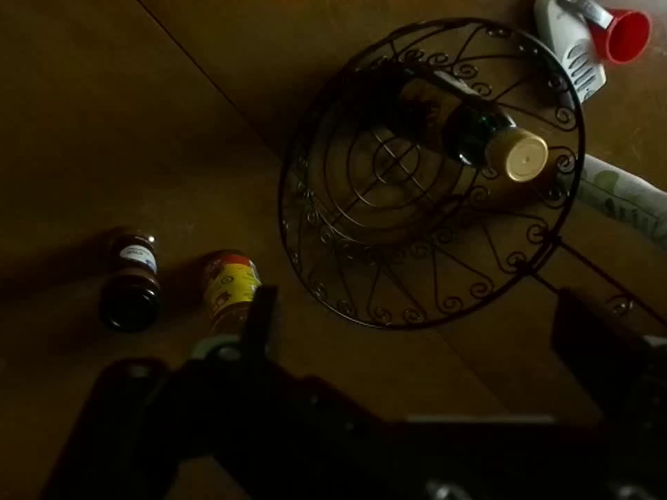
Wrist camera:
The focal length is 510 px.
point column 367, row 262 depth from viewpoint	609 millimetres
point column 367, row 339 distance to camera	678 millimetres
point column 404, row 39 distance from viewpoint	502 millimetres
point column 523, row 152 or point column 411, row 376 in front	point column 523, row 152
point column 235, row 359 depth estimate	112 millimetres
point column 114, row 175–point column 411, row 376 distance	483 millimetres
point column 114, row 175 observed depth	480 millimetres
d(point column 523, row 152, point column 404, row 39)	221 millimetres
